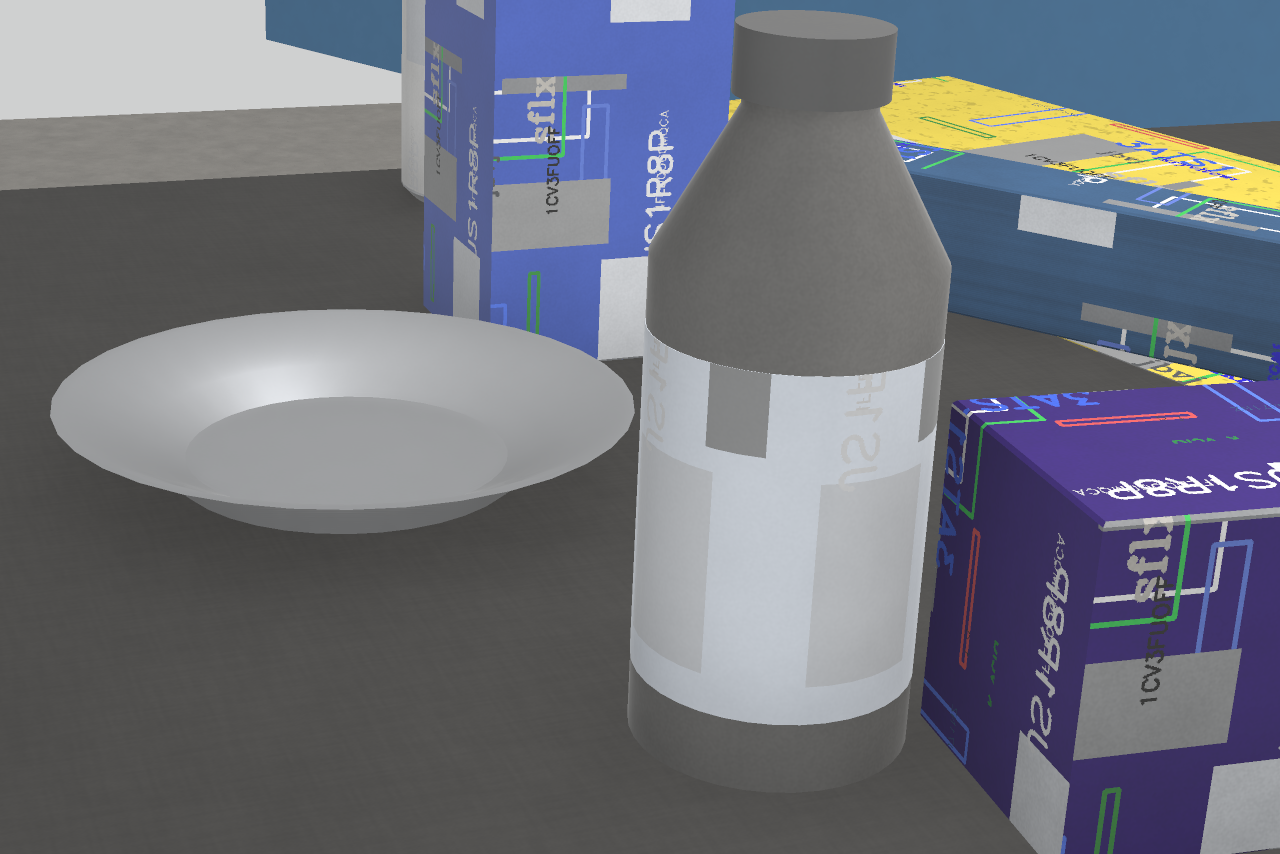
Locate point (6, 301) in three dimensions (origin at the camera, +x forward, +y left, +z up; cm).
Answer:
(68.1, 20.4, 4.0)

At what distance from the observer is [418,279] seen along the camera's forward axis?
2.372 ft

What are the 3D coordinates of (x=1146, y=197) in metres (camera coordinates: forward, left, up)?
(0.685, -0.164, 0.074)

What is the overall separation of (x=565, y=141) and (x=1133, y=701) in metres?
0.297

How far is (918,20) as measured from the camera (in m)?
4.457

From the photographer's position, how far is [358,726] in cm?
43.1

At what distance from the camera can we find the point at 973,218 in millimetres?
697

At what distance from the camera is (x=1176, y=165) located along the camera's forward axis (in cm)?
92.9

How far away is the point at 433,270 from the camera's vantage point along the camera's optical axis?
0.679 meters

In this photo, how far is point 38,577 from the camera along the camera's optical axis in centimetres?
49.0

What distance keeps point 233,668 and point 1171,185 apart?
562 millimetres

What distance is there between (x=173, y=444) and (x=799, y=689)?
21.9 centimetres

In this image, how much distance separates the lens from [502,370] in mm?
601

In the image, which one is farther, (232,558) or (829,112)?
(232,558)

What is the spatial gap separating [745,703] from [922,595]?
4.18 inches

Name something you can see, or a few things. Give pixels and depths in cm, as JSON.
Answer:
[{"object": "bottle", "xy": [788, 425], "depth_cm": 38.6}]

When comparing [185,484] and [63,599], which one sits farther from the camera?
[185,484]

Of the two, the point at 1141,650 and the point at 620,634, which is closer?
the point at 1141,650
